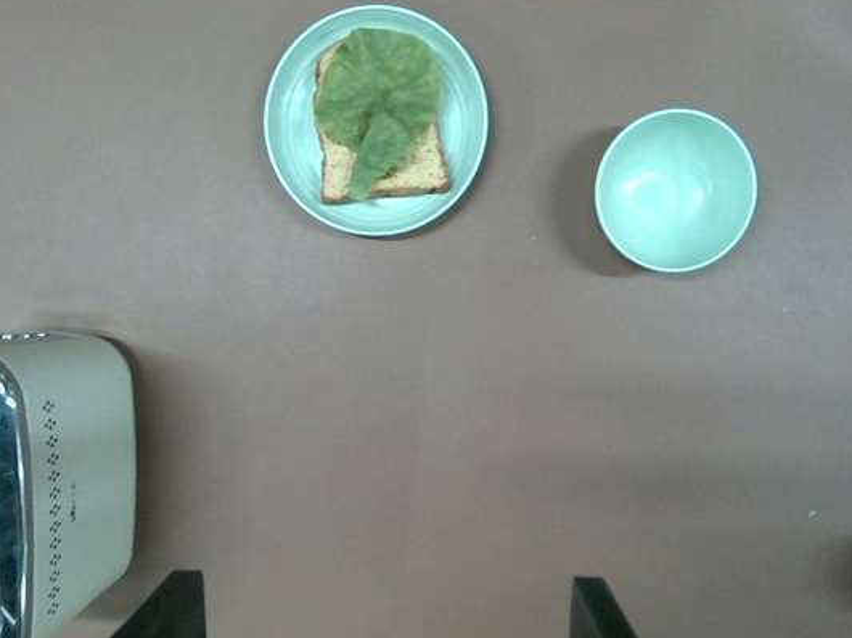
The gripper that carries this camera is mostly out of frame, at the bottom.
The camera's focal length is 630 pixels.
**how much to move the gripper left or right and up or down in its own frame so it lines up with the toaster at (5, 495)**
left: 28.7 centimetres, down: 4.6 centimetres

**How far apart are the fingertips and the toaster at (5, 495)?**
39.5 centimetres

